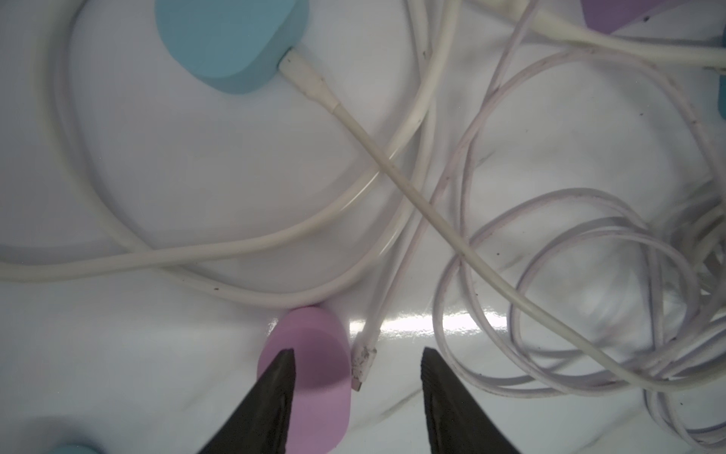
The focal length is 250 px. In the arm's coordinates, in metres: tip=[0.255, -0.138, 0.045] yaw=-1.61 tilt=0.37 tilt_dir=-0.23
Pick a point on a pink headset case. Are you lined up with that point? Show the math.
Pink headset case: at (310, 365)
Where the gripper would land: (354, 319)
Offset right in the image ≈ -0.019 m
Offset up in the image ≈ -0.004 m
Image right, in the arm's axes = (cos(yaw), sin(yaw)) = (cos(-1.61), sin(-1.61)) = (-0.039, -0.999)
Image up, in the arm's axes = (-sin(yaw), cos(yaw)) = (0.999, -0.039)
Move = offset right * image right + offset up * image up = -0.019 * (-0.039, -0.999) + (-0.004) * (0.999, -0.039) = (-0.003, 0.019) m
Target = tip + move = (0.255, -0.138) + (-0.003, 0.019) = (0.252, -0.119) m
Distance to move = sqrt((-0.003)^2 + 0.019^2) = 0.019 m
Lined up (within 0.02 m)? 0.019 < 0.02, so yes
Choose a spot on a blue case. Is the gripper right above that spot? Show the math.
Blue case: at (228, 39)
Where the gripper would land: (354, 319)
Offset right in the image ≈ -0.044 m
Offset up in the image ≈ 0.107 m
Image right, in the arm's axes = (cos(yaw), sin(yaw)) = (cos(-1.61), sin(-1.61)) = (-0.039, -0.999)
Image up, in the arm's axes = (-sin(yaw), cos(yaw)) = (0.999, -0.039)
Move = offset right * image right + offset up * image up = -0.044 * (-0.039, -0.999) + 0.107 * (0.999, -0.039) = (0.109, 0.040) m
Target = tip + move = (0.255, -0.138) + (0.109, 0.040) = (0.364, -0.098) m
Distance to move = sqrt(0.109^2 + 0.040^2) = 0.116 m
Lined up (within 0.02 m)? 0.116 >= 0.02, so no
